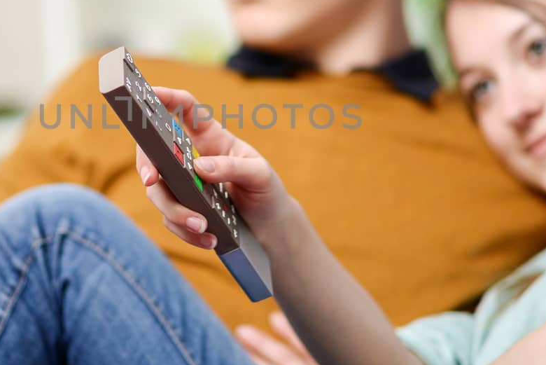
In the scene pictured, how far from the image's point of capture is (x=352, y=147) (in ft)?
4.06

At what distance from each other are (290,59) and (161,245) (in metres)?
0.30

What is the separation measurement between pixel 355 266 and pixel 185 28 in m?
1.67

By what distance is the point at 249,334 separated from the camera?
1118mm

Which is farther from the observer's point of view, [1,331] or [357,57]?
[357,57]

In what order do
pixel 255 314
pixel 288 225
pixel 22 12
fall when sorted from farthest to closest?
pixel 22 12 > pixel 255 314 > pixel 288 225

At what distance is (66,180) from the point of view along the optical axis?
126cm

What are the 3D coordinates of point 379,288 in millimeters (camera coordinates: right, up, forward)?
(110, -110, 1172)

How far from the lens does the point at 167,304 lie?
3.20 ft

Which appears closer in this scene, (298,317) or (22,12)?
(298,317)

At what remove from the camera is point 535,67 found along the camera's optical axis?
116 centimetres

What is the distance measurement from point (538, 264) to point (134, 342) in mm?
433

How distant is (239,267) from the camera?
31.1 inches

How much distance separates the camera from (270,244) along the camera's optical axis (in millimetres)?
844

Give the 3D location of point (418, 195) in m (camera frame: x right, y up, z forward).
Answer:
(0.16, -0.01, 1.23)

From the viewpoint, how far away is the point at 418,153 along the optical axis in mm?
1263

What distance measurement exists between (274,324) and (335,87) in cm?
32

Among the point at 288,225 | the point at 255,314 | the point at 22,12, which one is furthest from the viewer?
the point at 22,12

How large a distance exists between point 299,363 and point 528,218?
0.34 m

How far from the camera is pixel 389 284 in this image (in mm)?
1175

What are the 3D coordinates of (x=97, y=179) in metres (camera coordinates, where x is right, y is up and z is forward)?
(-0.20, 0.00, 1.26)

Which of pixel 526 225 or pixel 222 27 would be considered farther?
pixel 222 27

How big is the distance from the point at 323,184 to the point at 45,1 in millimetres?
1410
